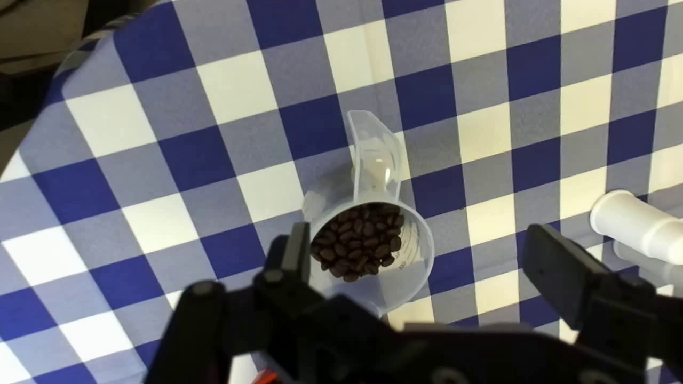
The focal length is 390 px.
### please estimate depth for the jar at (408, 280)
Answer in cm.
around 28.1 centimeters

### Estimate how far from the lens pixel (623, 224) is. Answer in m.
around 0.349 meters

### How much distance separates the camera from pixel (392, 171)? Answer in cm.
around 31.2 centimeters

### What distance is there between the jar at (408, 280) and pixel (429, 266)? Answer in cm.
around 2.6 centimeters

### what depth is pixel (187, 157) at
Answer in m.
around 0.287 meters

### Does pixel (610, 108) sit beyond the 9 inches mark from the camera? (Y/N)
Y

